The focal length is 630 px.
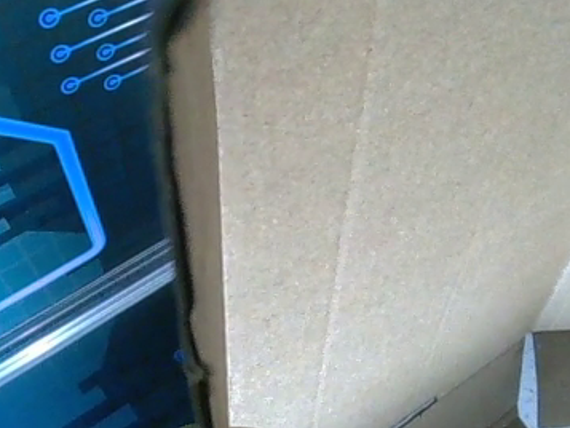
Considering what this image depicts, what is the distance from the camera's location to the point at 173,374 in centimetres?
76.3

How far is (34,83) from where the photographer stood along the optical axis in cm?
50.7

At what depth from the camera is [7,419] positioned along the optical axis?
2.343 ft

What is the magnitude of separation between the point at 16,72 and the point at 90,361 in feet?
1.336

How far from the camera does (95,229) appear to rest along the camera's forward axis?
27.81 inches

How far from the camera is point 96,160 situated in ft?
2.050

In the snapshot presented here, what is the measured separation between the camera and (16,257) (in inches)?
25.77

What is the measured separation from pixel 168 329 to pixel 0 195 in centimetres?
30.3

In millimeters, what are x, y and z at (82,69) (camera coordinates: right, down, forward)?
(-176, -126, 530)

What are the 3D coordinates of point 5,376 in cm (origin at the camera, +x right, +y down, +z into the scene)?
(-34.3, 20.0, 73.1)

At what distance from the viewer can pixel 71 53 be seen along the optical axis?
1.674 ft

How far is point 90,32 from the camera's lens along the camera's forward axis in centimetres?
50.8
